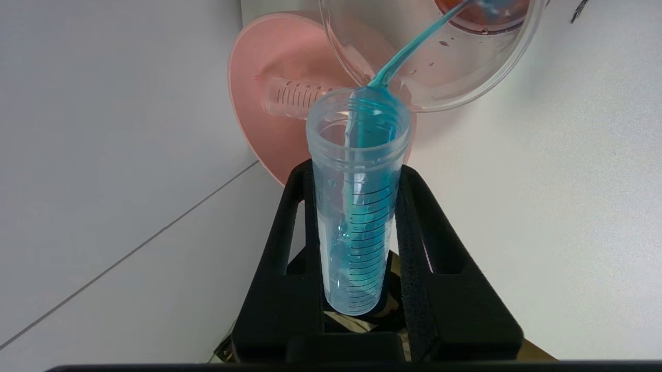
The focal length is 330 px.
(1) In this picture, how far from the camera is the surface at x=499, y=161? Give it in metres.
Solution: I'd say 0.242 m.
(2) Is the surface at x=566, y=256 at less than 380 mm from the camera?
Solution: yes
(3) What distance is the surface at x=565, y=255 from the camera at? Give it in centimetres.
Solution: I'd estimate 25.3 cm.
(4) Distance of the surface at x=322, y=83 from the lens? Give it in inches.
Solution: It's roughly 10.2 in from the lens.
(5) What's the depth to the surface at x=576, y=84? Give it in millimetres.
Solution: It's 187 mm away.
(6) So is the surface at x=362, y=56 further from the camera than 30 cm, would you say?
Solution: no
